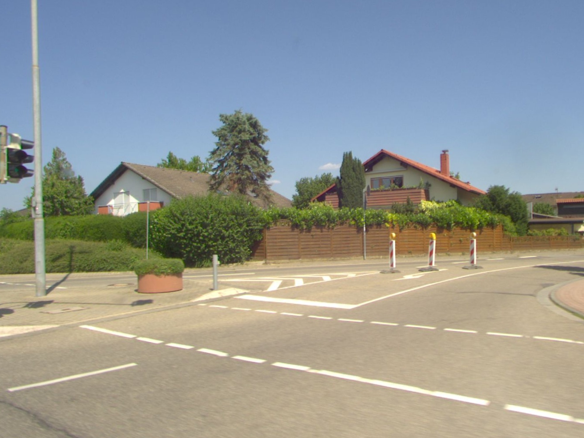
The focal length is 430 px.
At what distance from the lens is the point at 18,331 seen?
752cm

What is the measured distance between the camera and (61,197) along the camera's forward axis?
34174 millimetres

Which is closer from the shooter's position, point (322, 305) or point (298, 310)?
point (298, 310)

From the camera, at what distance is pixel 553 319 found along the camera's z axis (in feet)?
24.7

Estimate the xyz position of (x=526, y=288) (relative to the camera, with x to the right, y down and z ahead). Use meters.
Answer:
(6.94, 1.98, 12.05)

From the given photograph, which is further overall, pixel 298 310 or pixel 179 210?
pixel 179 210

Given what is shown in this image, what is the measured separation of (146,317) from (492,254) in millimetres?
23537

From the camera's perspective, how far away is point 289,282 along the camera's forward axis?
560 inches

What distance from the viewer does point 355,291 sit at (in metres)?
12.1

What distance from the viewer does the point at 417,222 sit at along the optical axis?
24.7 m

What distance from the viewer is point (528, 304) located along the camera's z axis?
30.2 feet

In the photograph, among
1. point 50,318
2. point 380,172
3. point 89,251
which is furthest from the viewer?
point 380,172

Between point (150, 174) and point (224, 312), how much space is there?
2788 cm

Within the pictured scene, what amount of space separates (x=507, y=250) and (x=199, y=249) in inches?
757

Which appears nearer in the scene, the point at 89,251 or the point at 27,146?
the point at 27,146

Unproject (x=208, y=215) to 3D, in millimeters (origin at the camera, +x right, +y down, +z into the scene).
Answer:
(-3797, -161, 20473)

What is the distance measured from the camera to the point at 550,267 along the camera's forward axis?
1908 cm

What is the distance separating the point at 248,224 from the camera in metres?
21.2

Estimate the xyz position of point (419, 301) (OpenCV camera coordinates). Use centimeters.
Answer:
(304, 190, 996)

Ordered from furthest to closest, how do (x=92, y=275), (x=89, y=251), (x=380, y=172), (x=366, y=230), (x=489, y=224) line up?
(x=380, y=172) → (x=489, y=224) → (x=366, y=230) → (x=89, y=251) → (x=92, y=275)

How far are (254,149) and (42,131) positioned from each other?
1291 centimetres

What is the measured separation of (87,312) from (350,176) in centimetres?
1909

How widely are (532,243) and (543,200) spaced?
183 ft
